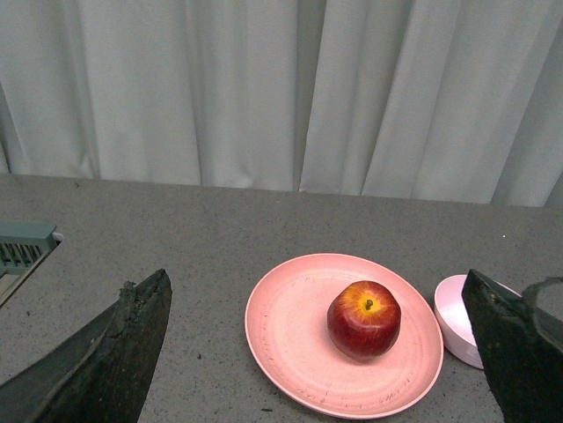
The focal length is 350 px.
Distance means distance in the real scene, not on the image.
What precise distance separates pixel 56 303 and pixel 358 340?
378 mm

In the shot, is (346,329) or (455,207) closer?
(346,329)

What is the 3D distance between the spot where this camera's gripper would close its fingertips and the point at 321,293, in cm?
38.2

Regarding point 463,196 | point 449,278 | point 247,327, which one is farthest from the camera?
point 463,196

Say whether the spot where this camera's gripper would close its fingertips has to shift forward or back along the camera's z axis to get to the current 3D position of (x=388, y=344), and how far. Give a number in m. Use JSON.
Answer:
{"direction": "forward", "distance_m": 0.258}

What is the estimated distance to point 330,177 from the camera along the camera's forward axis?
0.686 metres

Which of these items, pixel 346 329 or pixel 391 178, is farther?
pixel 391 178

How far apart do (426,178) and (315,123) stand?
0.253 meters

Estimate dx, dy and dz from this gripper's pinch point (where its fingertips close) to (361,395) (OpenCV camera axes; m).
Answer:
(0.073, 0.165, 0.258)

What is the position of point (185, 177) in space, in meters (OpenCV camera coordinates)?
(-0.191, -0.079, 0.704)

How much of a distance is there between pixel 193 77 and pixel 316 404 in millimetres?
528

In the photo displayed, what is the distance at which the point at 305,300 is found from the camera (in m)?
0.460

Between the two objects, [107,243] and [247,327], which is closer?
[247,327]

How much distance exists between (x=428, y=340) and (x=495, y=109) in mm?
432

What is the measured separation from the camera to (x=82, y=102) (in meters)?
0.643

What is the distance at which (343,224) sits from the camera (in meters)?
0.622

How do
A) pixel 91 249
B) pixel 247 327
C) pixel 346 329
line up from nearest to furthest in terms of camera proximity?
pixel 346 329 → pixel 247 327 → pixel 91 249

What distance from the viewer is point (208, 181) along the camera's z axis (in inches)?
28.11

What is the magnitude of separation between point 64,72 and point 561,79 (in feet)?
2.808

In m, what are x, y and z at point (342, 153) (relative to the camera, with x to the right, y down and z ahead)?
(0.116, -0.118, 0.656)

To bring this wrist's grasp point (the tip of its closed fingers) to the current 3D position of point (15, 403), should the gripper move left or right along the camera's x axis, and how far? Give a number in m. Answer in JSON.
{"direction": "left", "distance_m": 0.053}

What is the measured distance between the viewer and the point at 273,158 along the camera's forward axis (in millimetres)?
671

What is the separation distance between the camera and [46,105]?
629 mm

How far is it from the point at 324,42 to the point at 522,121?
39.6 centimetres

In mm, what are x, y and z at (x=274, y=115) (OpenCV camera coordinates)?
(-11, -179, 621)

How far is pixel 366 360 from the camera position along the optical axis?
0.392 metres

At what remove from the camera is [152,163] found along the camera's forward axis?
0.690 metres
